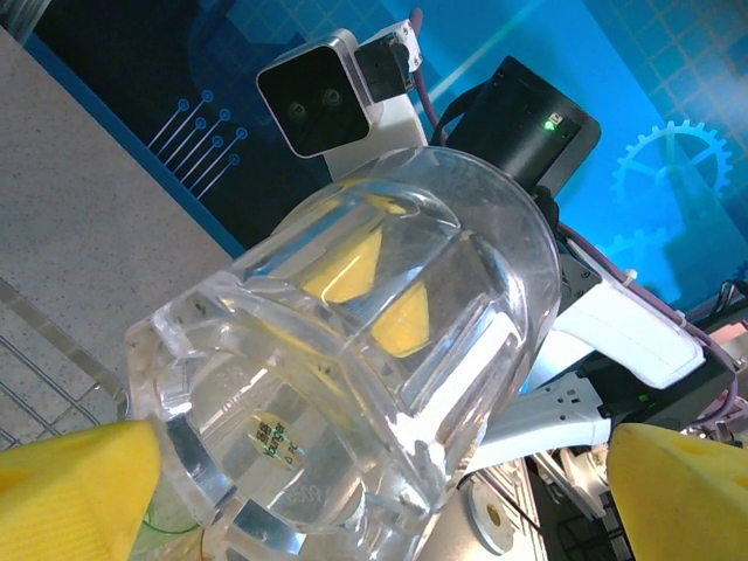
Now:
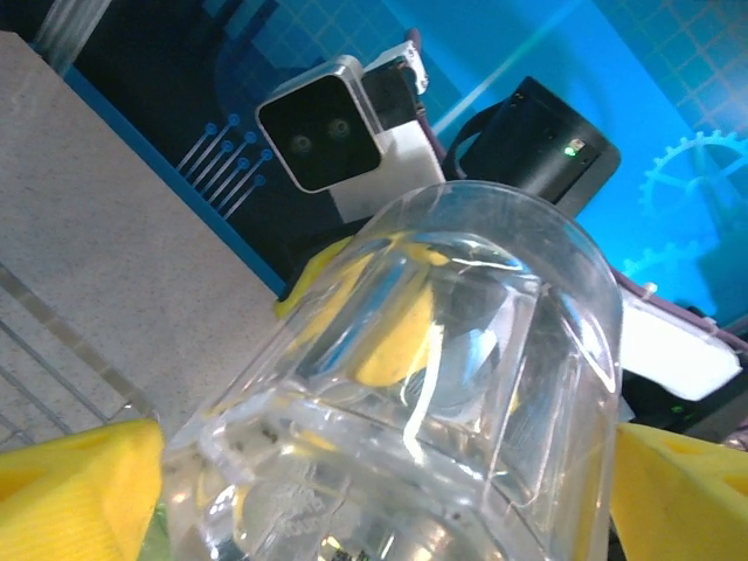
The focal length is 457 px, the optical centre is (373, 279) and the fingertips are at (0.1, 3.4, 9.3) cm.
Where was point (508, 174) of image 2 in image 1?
[491, 149]
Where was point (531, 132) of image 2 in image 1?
[511, 109]
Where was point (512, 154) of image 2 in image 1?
[494, 130]
